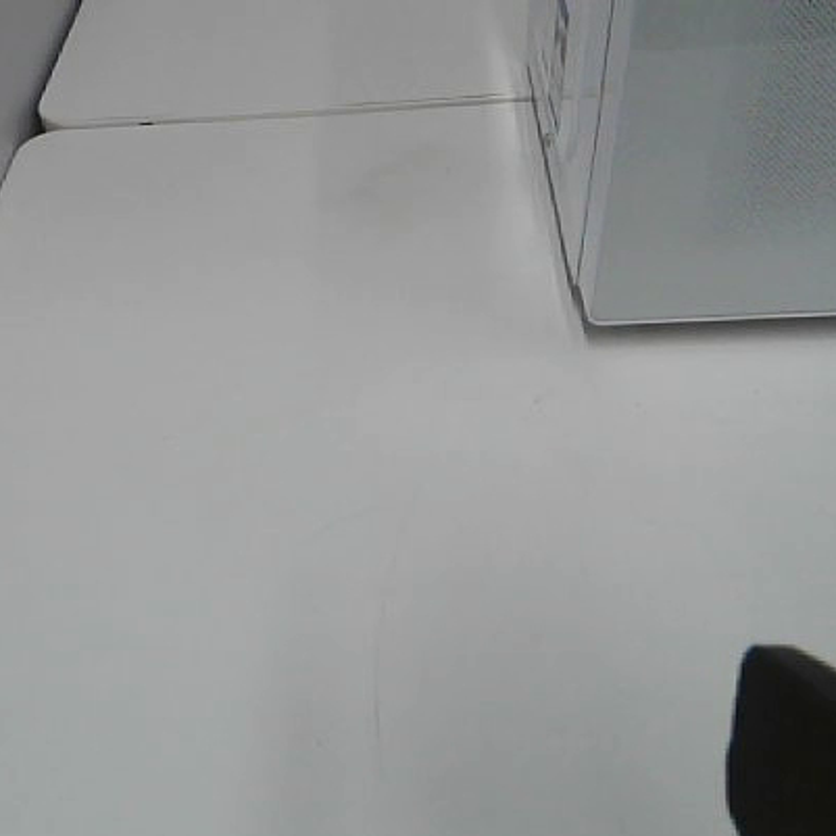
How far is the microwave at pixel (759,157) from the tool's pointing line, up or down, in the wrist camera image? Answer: 34 millimetres up
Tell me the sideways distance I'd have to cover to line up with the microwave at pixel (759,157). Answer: 201 millimetres to the right
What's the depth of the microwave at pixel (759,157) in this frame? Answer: 450 millimetres
